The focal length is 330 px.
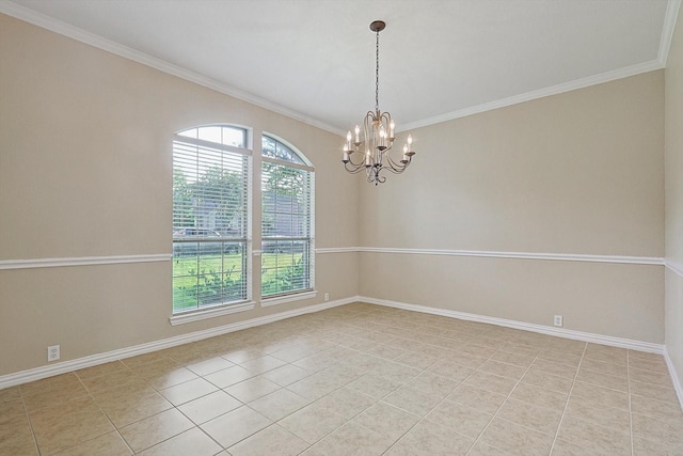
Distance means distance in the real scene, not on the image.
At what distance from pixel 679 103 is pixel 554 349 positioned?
247 cm

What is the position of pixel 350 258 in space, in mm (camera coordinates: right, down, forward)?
(161, 549, 5789)

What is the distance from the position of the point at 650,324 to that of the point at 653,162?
1.66 metres

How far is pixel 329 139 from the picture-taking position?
5.42 meters

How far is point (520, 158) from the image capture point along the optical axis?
4207 millimetres

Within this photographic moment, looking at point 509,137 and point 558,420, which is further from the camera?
point 509,137

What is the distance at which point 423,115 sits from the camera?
4941 millimetres

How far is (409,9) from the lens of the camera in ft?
8.46

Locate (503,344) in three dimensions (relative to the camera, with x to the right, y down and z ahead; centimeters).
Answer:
(179, 129, 362)

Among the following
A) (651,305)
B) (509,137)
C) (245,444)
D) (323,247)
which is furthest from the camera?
(323,247)

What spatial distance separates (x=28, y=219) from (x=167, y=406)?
1926 millimetres

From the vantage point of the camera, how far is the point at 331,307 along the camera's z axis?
536 centimetres

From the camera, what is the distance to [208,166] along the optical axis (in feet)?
12.7

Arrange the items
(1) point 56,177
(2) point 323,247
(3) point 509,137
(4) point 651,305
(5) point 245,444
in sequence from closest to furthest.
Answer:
(5) point 245,444 < (1) point 56,177 < (4) point 651,305 < (3) point 509,137 < (2) point 323,247

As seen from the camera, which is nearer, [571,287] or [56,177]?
[56,177]

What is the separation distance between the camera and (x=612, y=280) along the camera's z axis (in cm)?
357

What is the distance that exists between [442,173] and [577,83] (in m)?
1.87

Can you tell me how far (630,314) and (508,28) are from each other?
3161 mm

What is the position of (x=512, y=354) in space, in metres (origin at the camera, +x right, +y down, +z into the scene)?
(1.75, 1.29, 3.34)

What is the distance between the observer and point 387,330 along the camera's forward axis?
4133 millimetres

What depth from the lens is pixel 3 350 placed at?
100 inches

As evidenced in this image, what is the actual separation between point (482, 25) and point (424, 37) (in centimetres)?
49

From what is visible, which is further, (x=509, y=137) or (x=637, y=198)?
(x=509, y=137)
